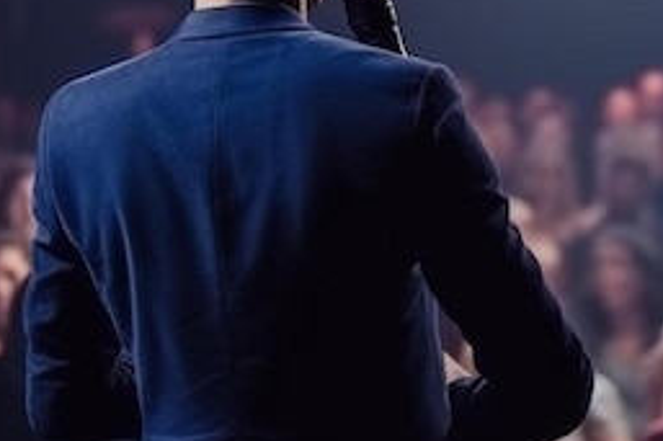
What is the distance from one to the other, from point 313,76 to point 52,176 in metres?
0.24

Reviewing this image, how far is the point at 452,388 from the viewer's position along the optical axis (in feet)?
4.39

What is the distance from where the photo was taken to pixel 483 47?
474 cm

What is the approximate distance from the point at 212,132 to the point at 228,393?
7.2 inches

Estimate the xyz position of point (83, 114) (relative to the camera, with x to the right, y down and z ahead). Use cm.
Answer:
(-18, -8, 135)

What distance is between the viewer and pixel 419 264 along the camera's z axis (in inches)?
50.1

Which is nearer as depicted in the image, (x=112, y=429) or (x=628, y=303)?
(x=112, y=429)

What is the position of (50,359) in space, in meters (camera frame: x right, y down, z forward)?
(-0.21, 0.11, 1.40)

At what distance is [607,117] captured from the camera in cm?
474

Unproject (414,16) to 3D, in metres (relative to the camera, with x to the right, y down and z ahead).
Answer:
(0.22, -0.54, 4.89)

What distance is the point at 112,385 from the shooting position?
4.62ft

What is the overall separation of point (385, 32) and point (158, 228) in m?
0.22

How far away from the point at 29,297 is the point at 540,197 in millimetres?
3364

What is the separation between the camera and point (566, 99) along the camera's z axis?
4811 mm

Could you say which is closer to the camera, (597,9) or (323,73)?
(323,73)

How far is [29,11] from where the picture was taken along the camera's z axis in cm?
488

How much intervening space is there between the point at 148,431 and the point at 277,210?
0.21 m

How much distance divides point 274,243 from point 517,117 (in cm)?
358

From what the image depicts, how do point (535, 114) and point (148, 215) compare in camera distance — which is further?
point (535, 114)

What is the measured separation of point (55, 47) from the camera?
4903 millimetres

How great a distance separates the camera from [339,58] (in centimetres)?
125
